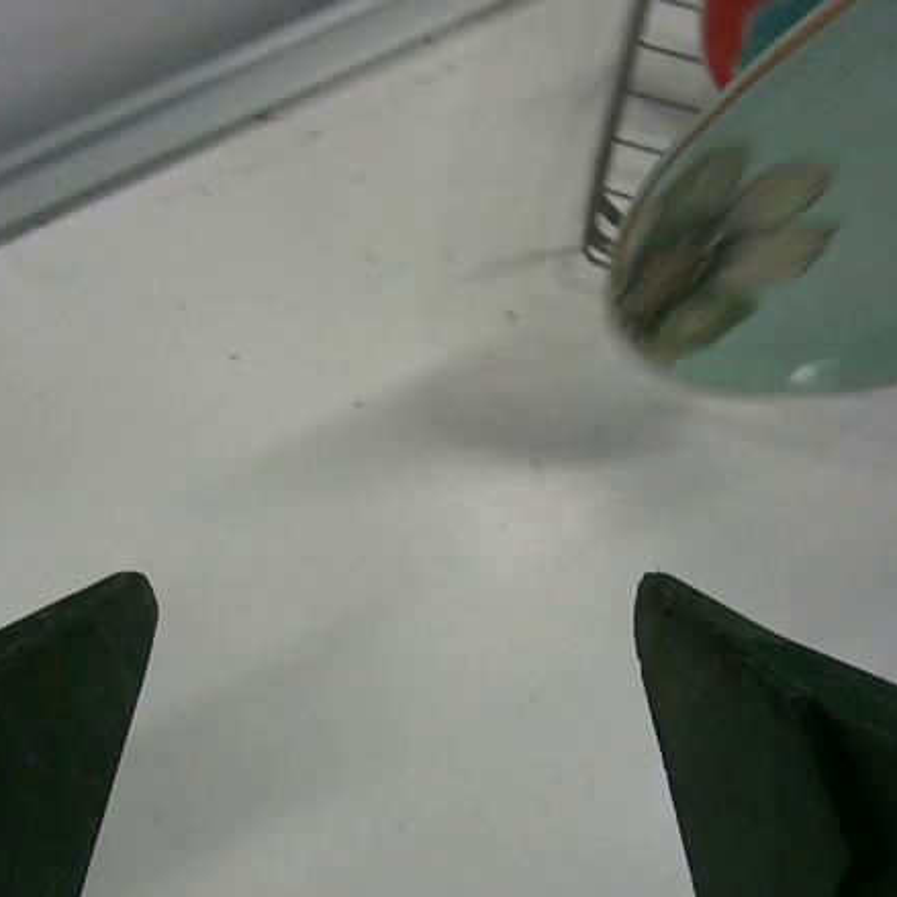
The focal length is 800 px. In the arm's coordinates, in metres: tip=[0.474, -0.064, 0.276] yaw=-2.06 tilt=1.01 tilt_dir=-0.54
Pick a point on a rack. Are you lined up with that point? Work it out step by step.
Rack: at (663, 80)
Going straight down, the gripper lands at: (369, 597)
Offset right in the image ~ 0.166 m
Offset up in the image ~ 0.291 m
Image right, in the arm's axes = (cos(yaw), sin(yaw)) = (cos(-2.06), sin(-2.06)) = (-0.470, -0.883)
Image up, in the arm's axes = (-sin(yaw), cos(yaw)) = (0.883, -0.470)
Move = offset right * image right + offset up * image up = 0.166 * (-0.470, -0.883) + 0.291 * (0.883, -0.470) = (0.179, -0.283) m
Target = tip + move = (0.474, -0.064) + (0.179, -0.283) = (0.653, -0.347) m
Distance to move = sqrt(0.179**2 + (-0.283)**2) = 0.335 m
Lined up (within 0.02 m)? 0.335 >= 0.02, so no
